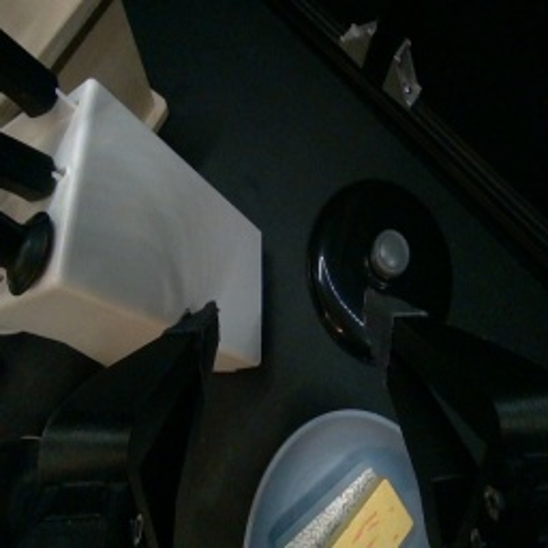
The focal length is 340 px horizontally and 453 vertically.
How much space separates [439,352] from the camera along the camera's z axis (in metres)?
0.092

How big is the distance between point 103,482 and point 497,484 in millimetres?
84

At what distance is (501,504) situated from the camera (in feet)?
0.234

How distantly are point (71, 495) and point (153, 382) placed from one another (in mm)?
24

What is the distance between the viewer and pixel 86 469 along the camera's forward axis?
6.9 cm

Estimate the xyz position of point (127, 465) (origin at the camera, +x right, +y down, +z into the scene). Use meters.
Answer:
(-0.031, 0.030, 0.070)

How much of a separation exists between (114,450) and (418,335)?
0.279 feet

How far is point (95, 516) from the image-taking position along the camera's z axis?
0.066 metres

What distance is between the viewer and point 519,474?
69mm

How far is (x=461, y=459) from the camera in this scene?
0.338ft

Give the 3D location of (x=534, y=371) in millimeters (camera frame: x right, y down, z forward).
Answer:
(62, 18, 80)

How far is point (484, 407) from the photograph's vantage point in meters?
0.075

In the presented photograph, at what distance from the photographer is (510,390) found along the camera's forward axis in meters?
0.074

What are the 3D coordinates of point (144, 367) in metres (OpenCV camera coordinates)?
(-0.036, 0.020, 0.092)

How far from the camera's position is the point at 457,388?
8.4 cm

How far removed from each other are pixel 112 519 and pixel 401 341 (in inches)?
3.59

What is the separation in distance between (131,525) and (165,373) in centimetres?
2.7

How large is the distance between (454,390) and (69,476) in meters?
0.091
